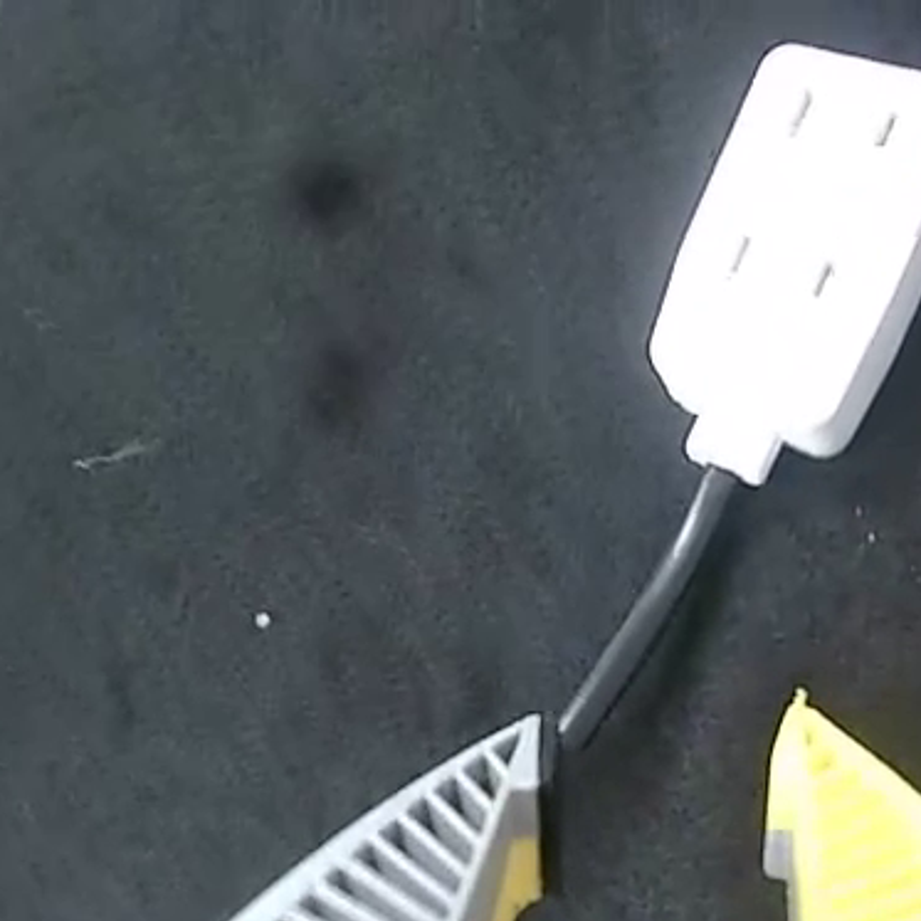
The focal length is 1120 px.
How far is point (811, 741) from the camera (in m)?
0.128
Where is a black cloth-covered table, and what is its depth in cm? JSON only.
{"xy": [141, 495], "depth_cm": 19.8}
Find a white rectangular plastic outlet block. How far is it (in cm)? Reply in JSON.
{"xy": [818, 248], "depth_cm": 15.0}
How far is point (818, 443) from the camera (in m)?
0.155
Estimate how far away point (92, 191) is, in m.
0.218
